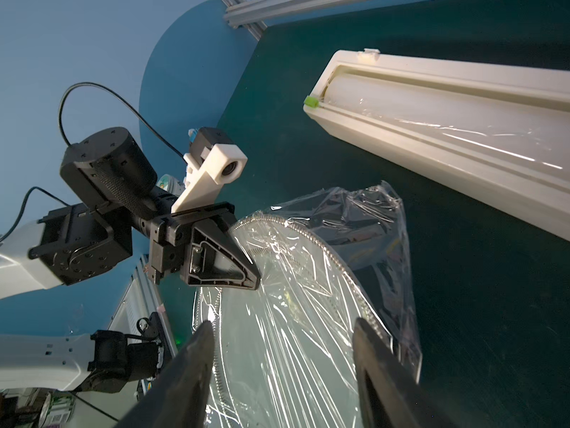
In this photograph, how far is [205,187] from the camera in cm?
23.5

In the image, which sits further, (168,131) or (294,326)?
(168,131)

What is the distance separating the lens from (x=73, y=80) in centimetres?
51.6

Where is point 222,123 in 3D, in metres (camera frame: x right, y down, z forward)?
(-0.179, -0.241, 0.672)

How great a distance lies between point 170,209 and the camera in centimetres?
25.3

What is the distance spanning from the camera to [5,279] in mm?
239

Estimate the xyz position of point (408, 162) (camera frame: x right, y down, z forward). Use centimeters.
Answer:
(14.3, -5.6, 28.1)

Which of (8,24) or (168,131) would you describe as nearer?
(8,24)

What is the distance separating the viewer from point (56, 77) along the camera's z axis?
1.636ft

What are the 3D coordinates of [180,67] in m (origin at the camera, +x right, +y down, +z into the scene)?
(-0.283, -0.369, 0.627)

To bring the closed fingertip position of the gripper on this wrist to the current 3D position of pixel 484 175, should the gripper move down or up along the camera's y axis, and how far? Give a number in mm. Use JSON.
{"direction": "up", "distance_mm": 78}

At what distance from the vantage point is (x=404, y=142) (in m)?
0.249

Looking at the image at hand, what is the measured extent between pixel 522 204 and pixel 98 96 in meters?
0.775

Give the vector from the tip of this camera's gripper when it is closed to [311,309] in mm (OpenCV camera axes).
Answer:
(17, 16, 80)

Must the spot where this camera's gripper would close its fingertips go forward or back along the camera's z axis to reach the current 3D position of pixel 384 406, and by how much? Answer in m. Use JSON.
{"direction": "back", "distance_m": 0.030}

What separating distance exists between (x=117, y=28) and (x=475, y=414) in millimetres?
846

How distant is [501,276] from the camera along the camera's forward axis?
232 millimetres

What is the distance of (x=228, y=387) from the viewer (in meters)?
0.221

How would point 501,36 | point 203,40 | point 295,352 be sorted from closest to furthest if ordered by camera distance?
1. point 295,352
2. point 501,36
3. point 203,40

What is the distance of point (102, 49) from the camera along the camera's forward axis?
0.525 metres

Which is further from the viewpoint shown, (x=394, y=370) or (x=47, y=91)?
(x=47, y=91)

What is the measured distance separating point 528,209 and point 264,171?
387 millimetres

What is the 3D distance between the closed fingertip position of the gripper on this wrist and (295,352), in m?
0.105

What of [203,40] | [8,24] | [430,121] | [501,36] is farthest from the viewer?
[203,40]

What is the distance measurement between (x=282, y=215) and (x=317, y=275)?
0.050 m

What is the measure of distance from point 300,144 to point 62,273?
382mm

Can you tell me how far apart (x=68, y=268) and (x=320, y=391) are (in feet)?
0.916
